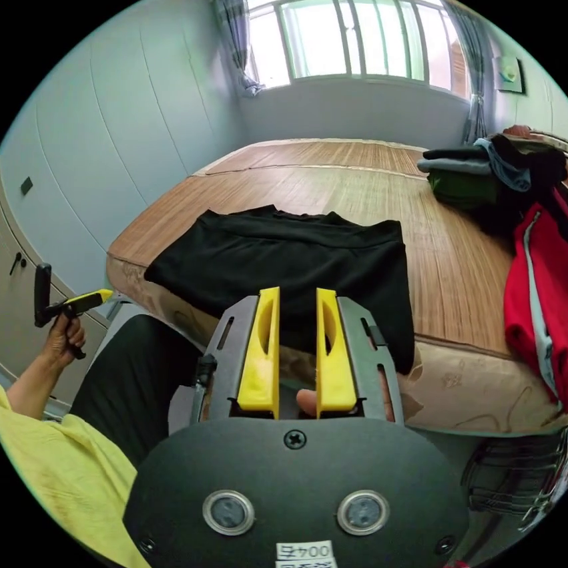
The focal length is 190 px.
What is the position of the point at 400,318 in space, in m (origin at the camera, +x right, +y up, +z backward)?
(0.194, -0.055, -0.268)

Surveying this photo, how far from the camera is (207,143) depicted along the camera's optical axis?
1.932 meters

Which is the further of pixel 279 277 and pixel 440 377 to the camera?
pixel 279 277

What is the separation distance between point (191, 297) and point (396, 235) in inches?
19.50

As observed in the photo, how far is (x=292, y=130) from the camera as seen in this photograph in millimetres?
2128

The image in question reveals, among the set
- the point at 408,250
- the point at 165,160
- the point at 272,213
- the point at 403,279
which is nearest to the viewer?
the point at 403,279

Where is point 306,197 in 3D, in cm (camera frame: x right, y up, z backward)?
(8.2, 33.0, -66.8)

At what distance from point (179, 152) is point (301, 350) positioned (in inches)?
96.39

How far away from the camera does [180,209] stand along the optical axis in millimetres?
878

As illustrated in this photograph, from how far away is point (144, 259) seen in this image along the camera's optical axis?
647 mm

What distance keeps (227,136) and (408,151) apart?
7.630ft

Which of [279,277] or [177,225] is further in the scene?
[177,225]

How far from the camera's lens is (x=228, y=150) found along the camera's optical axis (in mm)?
2278

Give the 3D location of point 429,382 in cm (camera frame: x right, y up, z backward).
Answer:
(25.6, -17.0, -23.6)

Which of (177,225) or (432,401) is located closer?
(432,401)

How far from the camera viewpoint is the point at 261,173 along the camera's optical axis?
957mm

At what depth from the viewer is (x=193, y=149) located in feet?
5.892

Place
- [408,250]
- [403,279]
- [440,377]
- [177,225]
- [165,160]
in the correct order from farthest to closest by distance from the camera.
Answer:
[165,160] > [177,225] > [408,250] > [403,279] > [440,377]

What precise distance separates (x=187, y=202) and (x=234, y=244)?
0.664 metres

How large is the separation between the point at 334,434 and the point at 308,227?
498 millimetres

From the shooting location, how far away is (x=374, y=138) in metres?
1.675

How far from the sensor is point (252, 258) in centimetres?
45.0

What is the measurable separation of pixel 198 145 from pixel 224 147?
467 millimetres
